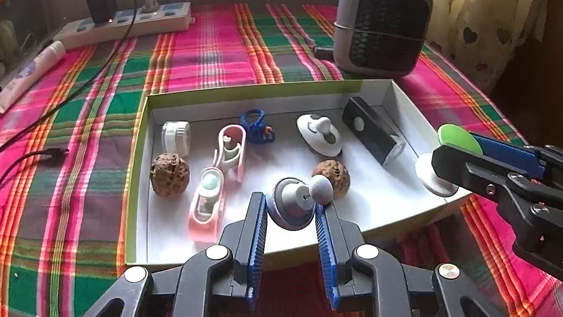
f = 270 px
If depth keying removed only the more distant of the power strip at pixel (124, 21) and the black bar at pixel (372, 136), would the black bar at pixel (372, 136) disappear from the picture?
no
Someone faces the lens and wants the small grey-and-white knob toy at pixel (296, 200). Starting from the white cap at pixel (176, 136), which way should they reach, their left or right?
left
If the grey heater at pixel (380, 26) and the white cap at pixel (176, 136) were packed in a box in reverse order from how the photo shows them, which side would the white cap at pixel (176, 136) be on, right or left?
right
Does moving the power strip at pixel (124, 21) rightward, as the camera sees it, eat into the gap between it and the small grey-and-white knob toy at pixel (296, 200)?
yes
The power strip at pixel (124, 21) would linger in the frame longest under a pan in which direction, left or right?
left
